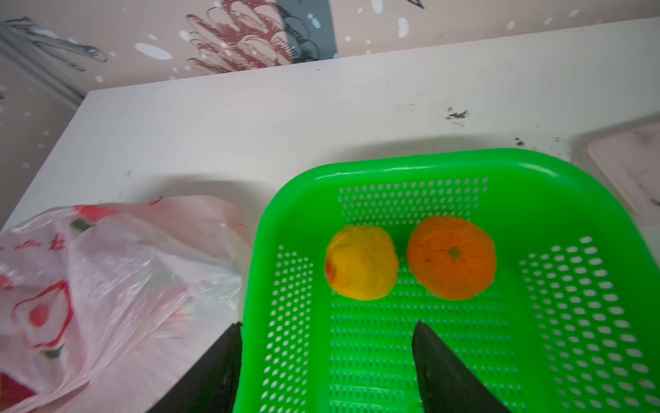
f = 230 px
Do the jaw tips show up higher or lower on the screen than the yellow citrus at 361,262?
Lower

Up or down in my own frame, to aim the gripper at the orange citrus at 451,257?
down

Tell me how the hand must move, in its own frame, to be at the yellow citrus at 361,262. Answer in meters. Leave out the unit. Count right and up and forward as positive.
(0.030, -0.044, 0.093)

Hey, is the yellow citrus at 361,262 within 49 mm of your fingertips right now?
No

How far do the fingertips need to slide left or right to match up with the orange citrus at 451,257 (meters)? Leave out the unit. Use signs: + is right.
0.101

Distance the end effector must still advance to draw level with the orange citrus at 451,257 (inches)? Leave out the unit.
3.4

